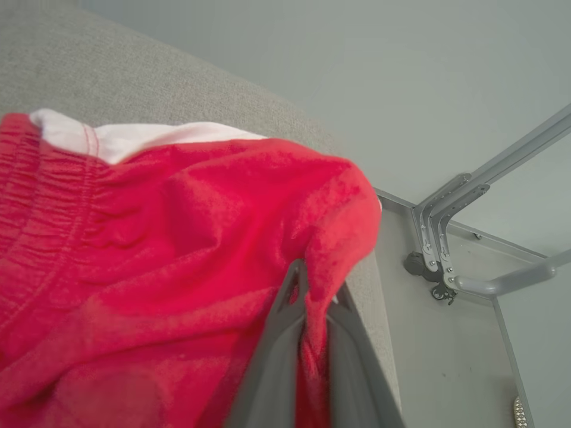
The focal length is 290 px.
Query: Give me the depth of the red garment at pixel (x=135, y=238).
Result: Estimated at 13.0cm.
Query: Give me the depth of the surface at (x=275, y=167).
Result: Estimated at 13.3cm.
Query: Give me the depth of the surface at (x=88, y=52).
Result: Estimated at 20.1cm.
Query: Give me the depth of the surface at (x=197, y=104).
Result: Estimated at 21.9cm.
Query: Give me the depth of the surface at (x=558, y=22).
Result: Estimated at 45.4cm.
